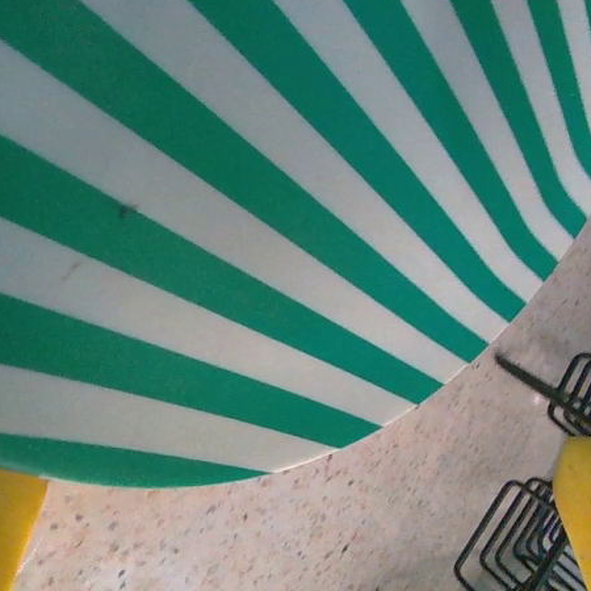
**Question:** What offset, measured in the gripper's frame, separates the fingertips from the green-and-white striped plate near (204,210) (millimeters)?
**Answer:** Left 17 mm, up 42 mm and forward 17 mm

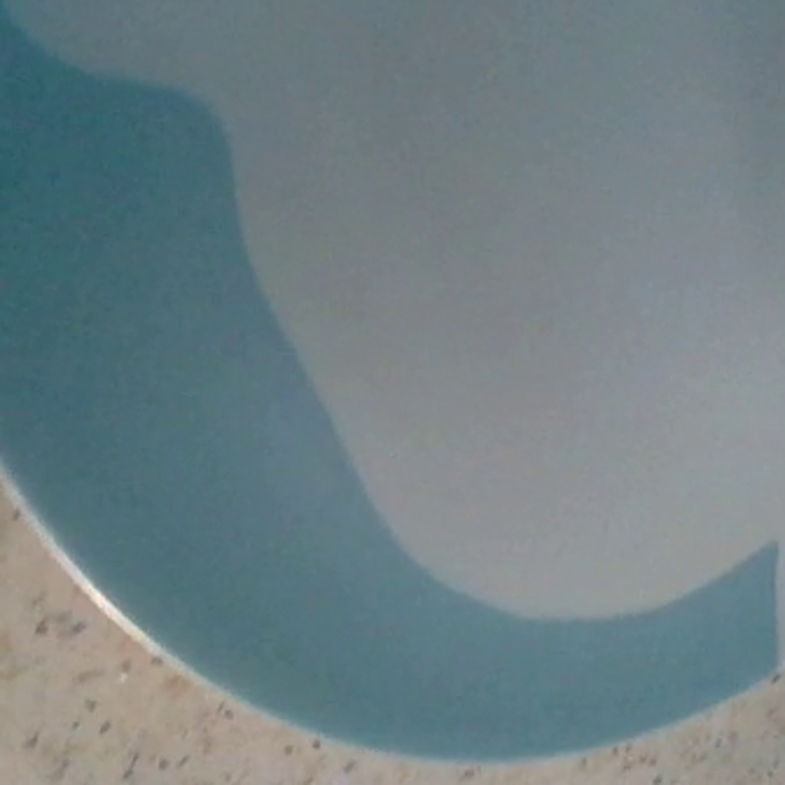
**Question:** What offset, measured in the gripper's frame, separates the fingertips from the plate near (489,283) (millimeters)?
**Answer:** Right 14 mm, up 31 mm and forward 53 mm

